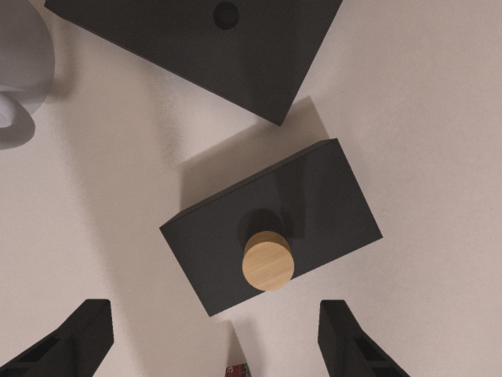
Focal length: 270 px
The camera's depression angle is 82°.
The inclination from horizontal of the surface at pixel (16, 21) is 90°.
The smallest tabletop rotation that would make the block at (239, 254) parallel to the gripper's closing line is 28°.
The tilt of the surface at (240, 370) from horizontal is 90°.
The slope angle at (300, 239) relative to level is 0°.
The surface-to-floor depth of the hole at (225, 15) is 1 cm.
